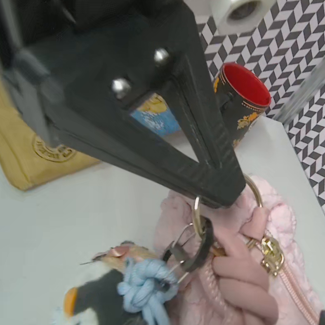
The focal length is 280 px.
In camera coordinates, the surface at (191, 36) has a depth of 4.5 inches.
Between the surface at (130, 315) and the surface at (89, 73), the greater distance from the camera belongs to the surface at (130, 315).
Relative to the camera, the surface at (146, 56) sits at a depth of 4.1 inches.
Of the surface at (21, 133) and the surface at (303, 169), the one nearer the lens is the surface at (21, 133).
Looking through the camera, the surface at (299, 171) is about 24.5 inches away.
